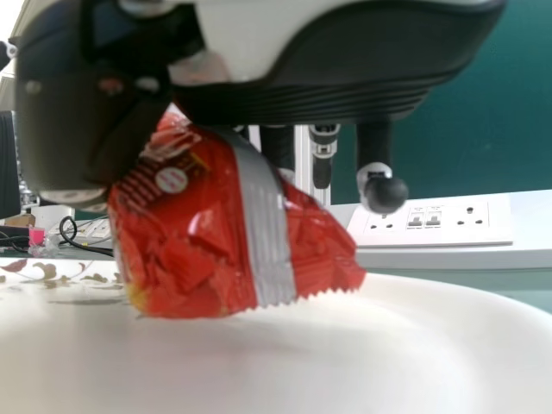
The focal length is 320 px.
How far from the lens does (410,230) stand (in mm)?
380

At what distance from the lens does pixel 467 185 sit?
41.8 centimetres

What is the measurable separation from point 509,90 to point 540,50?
8.5 cm

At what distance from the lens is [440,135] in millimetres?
442

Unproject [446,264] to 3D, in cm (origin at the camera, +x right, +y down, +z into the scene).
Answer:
(16.9, 6.3, 33.7)

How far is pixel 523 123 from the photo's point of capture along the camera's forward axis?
37.4 centimetres

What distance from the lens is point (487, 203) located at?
1.189 ft

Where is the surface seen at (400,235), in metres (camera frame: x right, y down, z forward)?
(0.128, 0.034, 0.378)

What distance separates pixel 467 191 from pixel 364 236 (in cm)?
16.5

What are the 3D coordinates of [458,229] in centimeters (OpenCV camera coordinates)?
(18.9, 2.6, 34.9)

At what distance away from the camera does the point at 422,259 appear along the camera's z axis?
348 mm

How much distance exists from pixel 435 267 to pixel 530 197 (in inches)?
6.28

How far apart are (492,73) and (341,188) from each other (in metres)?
0.294

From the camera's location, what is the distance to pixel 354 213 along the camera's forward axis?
0.456 meters

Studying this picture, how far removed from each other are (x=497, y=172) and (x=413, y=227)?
5.93 inches

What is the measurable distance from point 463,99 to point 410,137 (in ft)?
0.320

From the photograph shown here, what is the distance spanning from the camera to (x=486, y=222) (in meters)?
0.339

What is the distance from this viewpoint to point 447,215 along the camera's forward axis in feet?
1.237
